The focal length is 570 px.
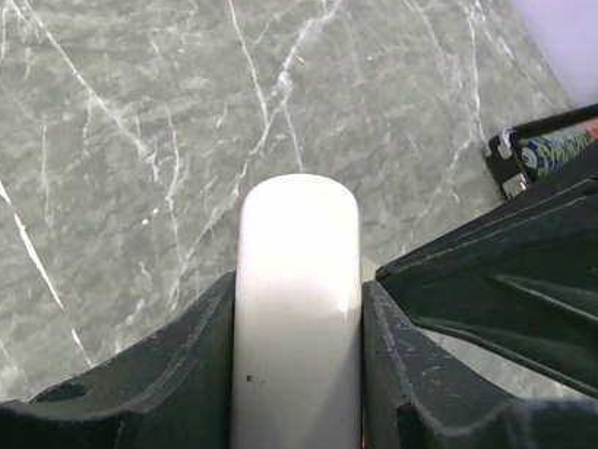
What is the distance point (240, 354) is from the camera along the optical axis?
0.121 m

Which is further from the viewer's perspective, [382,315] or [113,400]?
[382,315]

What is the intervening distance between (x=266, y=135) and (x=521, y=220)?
0.314m

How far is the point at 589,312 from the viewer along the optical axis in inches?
6.10

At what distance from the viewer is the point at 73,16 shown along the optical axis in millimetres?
413

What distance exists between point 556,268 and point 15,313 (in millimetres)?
292

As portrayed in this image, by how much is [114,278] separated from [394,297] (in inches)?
9.43

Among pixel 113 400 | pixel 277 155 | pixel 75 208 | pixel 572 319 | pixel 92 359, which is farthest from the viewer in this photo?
pixel 277 155

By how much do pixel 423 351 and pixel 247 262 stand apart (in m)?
0.046

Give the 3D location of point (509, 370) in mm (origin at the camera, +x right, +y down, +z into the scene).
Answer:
(177, 123, 471)

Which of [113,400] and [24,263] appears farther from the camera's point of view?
[24,263]

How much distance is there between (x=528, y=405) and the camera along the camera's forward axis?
1.50 inches

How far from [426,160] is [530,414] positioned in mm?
496

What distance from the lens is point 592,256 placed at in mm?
149

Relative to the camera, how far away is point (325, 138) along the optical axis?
1.556 feet

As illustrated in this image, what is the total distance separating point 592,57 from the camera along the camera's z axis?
66.1 centimetres

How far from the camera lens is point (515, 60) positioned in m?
0.642

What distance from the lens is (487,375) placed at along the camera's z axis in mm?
459

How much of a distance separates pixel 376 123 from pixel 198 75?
16.2 cm

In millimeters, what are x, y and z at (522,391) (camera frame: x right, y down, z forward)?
(187, 140, 469)

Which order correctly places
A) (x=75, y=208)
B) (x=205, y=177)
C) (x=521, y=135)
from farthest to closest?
(x=521, y=135)
(x=205, y=177)
(x=75, y=208)

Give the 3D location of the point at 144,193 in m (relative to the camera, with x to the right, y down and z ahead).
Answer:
(-0.103, -0.021, 0.388)
